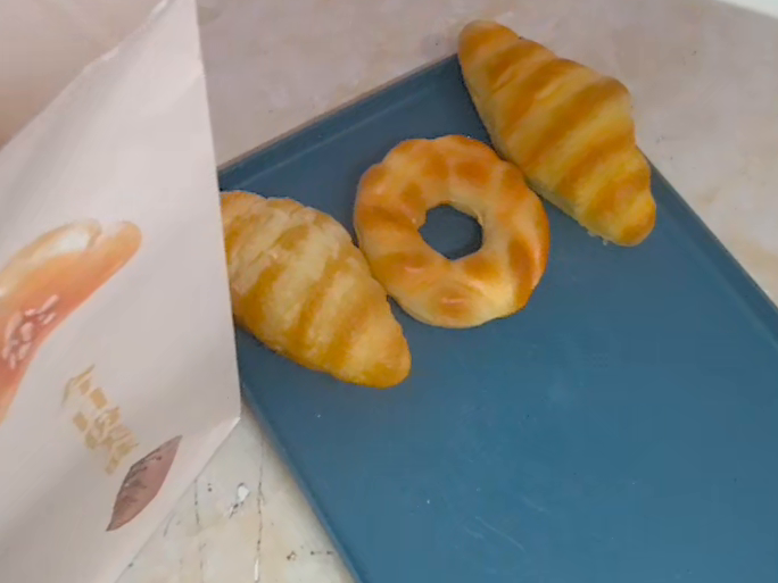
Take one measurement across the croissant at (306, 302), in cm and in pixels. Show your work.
Actual size ≈ 6.5 cm
Opposite edges: (285, 356), (339, 223)
Apparent size = √((339 - 285)² + (356 - 223)²) = 144 px
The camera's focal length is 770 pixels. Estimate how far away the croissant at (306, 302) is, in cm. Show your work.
Depth = focal length · actual size / apparent size = 770 · 6.5 / 144 = 34.8 cm
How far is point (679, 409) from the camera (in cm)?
39.8
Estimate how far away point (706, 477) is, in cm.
38.4
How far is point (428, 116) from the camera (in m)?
0.46
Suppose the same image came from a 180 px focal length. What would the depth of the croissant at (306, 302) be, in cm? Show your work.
Depth = focal length · actual size / apparent size = 180 · 6.5 / 144 = 8.1 cm
